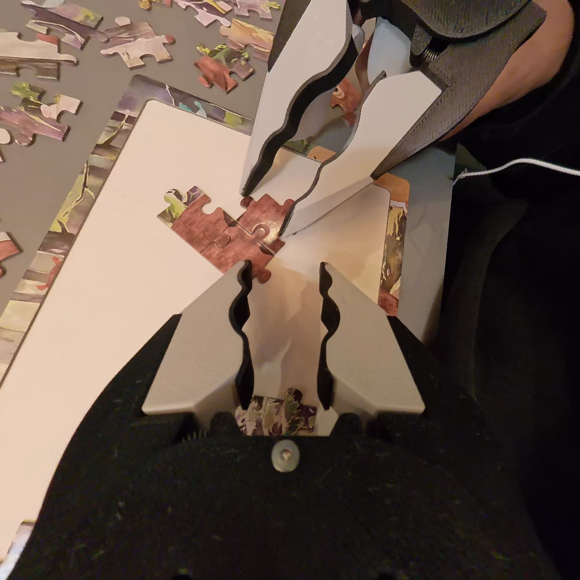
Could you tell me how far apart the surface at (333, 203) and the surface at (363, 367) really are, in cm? Looks like 9.4 cm.
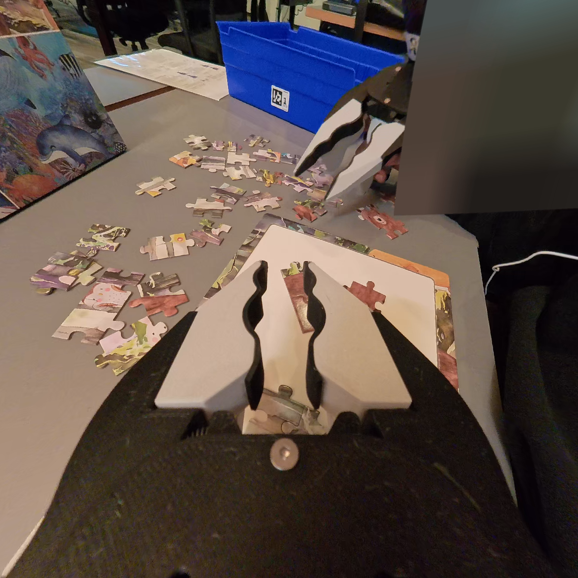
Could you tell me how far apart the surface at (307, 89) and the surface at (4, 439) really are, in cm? Looks like 52.6 cm.
